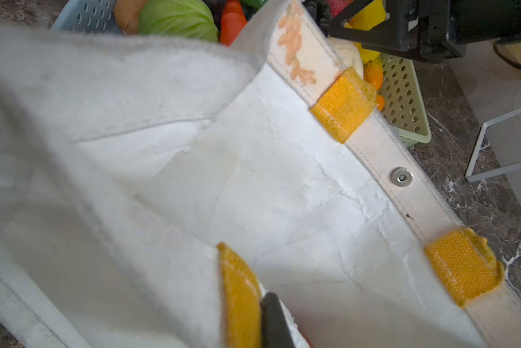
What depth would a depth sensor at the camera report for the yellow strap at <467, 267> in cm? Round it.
~19cm

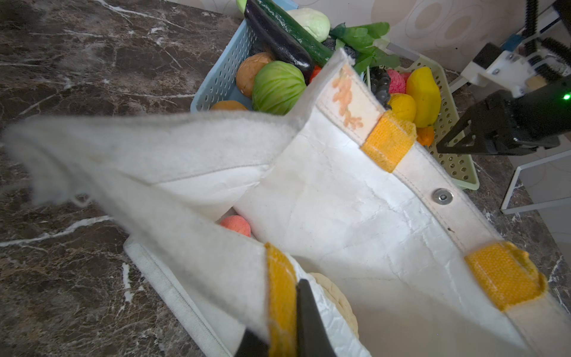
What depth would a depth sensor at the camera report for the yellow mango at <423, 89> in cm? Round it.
~39cm

